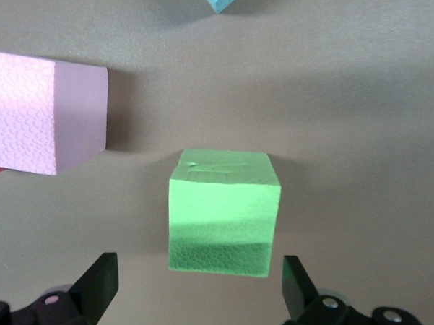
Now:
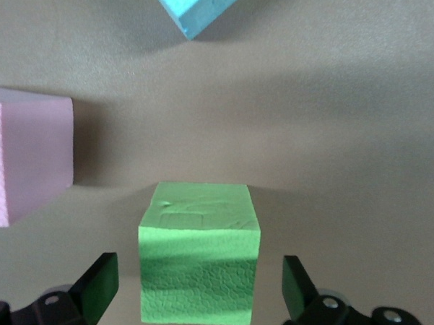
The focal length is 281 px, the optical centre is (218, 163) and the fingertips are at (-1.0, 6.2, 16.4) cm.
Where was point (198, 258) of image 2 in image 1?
[223, 211]
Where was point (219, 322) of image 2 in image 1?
[238, 272]
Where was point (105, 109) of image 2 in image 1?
[137, 78]
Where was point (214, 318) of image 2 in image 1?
[234, 268]
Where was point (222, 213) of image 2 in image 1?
[245, 172]
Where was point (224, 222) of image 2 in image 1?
[247, 179]
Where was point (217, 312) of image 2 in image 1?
[238, 262]
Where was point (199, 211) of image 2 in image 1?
[223, 171]
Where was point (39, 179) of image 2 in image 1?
[80, 137]
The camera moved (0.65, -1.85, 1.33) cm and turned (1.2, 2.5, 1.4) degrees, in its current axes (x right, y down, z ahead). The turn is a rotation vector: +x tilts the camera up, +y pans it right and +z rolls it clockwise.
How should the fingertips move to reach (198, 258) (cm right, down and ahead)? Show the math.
In image 1: (223, 211)
Lens distortion: small
With the camera's turn undone = (223, 211) rotated by (-1.2, -2.5, -1.4) degrees = (212, 217)
Shift in y = 217 - 258 = -41 px
Pixels from centre = 217 - 163 = 54 px
Depth = (focal length · move down - pixels from centre · move ahead) / shift = (281 · (-1.85) - 54 · 1.33) / (-41) = (-519.85 - 71.82) / (-41) = -591.67 / (-41) = 14.4 cm
Right of the camera = (x - centre x) · depth / focal length = (198 - 218) · 14.4 / 281 = -1.0 cm
Down from the camera = (y - centre y) · depth / focal length = (258 - 163) · 14.4 / 281 = 4.9 cm
Offset = (right, down, depth) - fingertips = (-1.0, 4.9, 14.4) - (-1.0, 6.2, 16.4) = (0.0, -1.3, -2.0) cm
If I closed now, would that point be between the fingertips? maybe
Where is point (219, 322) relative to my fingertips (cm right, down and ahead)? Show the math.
In image 1: (238, 272)
Lens distortion: small
With the camera's turn undone = (238, 272) rotated by (-1.2, -2.5, -1.4) degrees = (229, 278)
Shift in y = 278 - 322 = -44 px
Pixels from centre = 278 - 163 = 115 px
Depth = (focal length · move down - pixels from centre · move ahead) / shift = (281 · (-1.85) - 115 · 1.33) / (-44) = (-519.85 - 152.95) / (-44) = -672.8 / (-44) = 15.3 cm
Right of the camera = (x - centre x) · depth / focal length = (219 - 218) · 15.3 / 281 = 0.1 cm
Down from the camera = (y - centre y) · depth / focal length = (322 - 163) · 15.3 / 281 = 8.7 cm
Offset = (right, down, depth) - fingertips = (0.1, 8.7, 15.3) - (-1.0, 6.2, 16.4) = (1.1, 2.5, -1.1) cm
If I closed now, would that point be between the fingertips? no
